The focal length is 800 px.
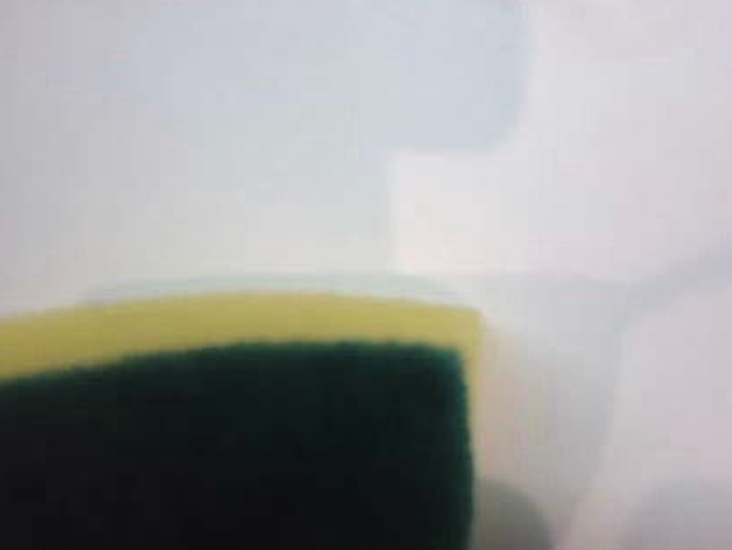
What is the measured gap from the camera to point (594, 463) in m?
0.098

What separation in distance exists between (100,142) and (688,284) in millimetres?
82

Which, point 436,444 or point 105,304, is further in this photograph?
point 105,304

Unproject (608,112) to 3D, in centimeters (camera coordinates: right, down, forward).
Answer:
(3.0, -2.0, 9.8)

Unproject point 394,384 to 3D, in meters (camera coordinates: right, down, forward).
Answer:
(0.003, 0.013, 0.093)

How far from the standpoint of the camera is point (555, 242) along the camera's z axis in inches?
3.92

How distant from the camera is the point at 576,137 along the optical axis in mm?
99

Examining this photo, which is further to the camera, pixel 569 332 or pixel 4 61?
pixel 4 61

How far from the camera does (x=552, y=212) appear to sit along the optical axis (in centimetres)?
10.0

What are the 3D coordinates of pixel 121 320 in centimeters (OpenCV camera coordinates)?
(-3.4, 0.6, 11.2)

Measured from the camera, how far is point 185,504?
0.311ft

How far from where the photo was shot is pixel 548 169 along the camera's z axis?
0.100 m

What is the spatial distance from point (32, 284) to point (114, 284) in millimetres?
14

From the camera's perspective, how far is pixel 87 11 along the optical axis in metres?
0.119

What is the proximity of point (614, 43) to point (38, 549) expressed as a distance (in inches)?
3.65

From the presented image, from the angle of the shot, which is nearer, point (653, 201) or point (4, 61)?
point (653, 201)

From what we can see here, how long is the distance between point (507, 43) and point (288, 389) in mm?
51

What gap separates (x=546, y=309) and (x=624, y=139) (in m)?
0.023

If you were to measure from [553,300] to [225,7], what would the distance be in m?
0.059

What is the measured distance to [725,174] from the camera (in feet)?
0.308

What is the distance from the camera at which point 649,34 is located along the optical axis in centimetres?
9.7
